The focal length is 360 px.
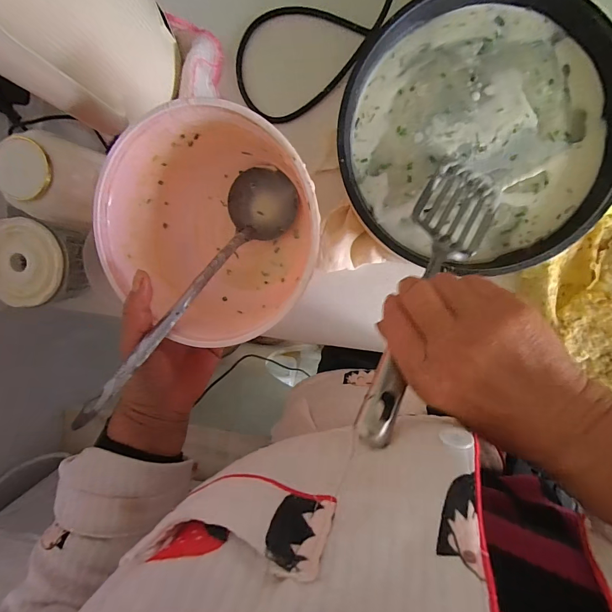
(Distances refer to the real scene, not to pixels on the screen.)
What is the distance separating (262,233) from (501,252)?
0.250 m

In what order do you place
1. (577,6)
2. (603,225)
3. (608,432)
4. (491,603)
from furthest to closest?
(603,225) → (577,6) → (608,432) → (491,603)

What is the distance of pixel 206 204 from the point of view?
0.350 metres

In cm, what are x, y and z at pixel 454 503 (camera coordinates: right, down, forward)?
(6.3, 8.3, 15.0)

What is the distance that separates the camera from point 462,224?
347 mm

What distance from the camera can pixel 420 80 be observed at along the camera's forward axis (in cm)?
36.2

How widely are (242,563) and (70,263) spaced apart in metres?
0.385

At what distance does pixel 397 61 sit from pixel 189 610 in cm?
45.2

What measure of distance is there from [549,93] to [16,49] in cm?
45.0

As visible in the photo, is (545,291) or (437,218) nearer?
(437,218)

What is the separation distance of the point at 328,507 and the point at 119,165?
0.275m

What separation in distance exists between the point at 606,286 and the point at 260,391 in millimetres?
625

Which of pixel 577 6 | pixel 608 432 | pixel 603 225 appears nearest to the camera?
pixel 608 432

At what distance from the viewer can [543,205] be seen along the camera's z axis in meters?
0.363

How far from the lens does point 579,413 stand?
18.5 cm

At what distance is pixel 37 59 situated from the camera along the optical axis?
0.250 meters

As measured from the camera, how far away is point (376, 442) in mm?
194

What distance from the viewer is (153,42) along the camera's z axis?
0.365 meters

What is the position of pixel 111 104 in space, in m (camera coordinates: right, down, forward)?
(-0.189, -0.196, 0.346)

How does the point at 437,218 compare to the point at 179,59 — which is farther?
the point at 179,59

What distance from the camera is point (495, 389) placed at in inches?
7.40

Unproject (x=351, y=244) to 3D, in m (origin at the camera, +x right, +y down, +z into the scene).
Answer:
(0.054, -0.074, 0.425)

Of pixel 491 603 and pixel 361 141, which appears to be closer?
pixel 491 603
